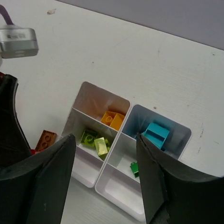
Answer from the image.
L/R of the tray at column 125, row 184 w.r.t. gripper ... right
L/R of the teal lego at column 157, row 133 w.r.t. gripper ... right
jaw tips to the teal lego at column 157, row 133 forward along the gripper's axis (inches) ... 3.1
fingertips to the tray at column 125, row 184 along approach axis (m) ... 0.049
